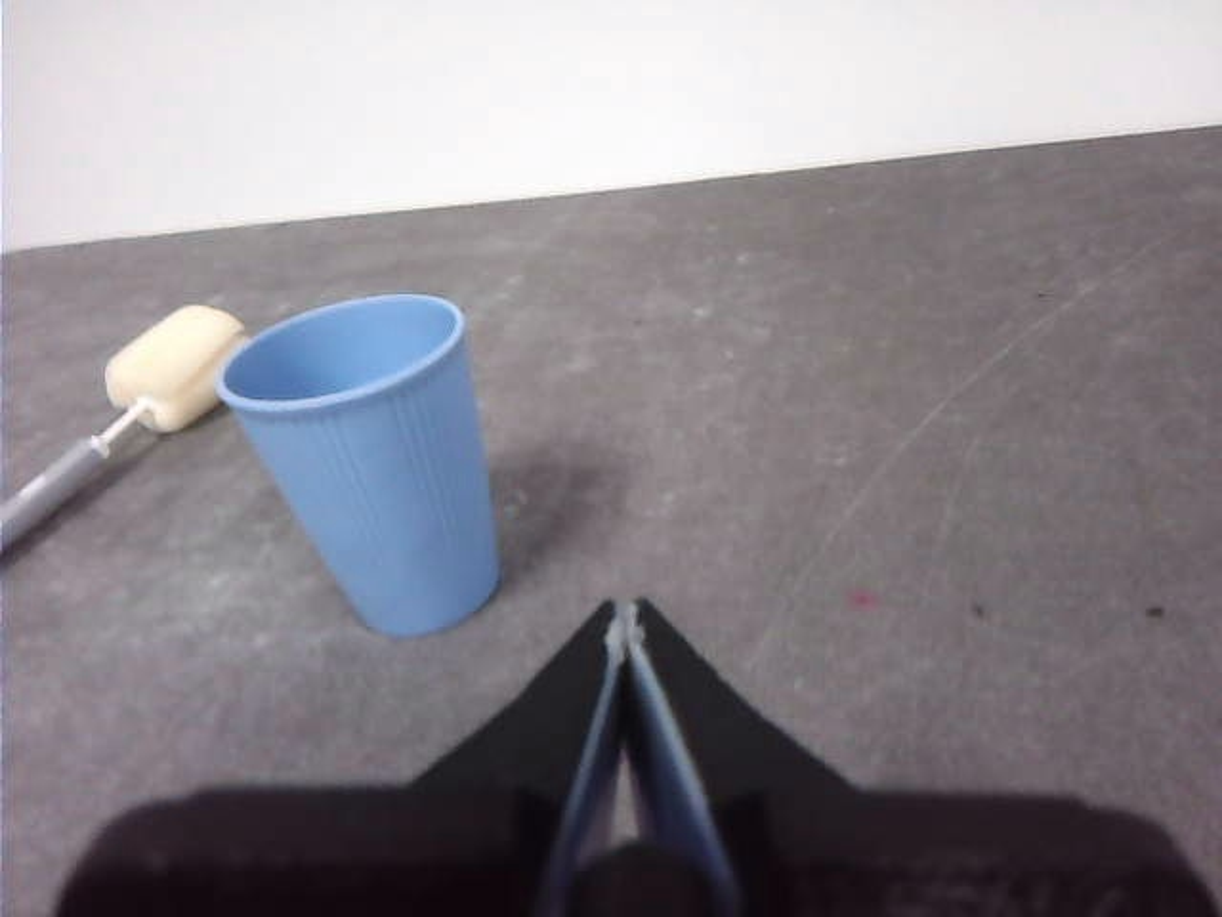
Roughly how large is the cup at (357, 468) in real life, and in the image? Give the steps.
Real size ≈ 12.3 cm
Opposite edges: (332, 304), (384, 633)
Size in pixels = √((384 - 332)² + (633 - 304)²) = 333 px
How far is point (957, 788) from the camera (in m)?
0.234
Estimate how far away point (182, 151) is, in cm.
83.0
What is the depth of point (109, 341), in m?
0.649
